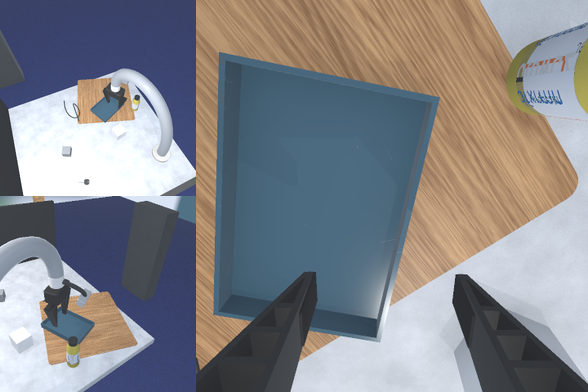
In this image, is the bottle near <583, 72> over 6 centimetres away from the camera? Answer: yes
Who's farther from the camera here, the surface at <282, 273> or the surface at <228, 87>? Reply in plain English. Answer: The surface at <282, 273> sits farther back.
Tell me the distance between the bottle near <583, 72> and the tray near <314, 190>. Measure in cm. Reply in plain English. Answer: Looks like 15.6 centimetres.
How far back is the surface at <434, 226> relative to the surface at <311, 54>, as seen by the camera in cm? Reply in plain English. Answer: Estimated 3.7 centimetres.
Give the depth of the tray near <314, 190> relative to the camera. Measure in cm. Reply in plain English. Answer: The camera is 20.0 centimetres from the tray near <314, 190>.
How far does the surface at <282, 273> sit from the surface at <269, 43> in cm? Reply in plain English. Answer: Looks like 15.4 centimetres.
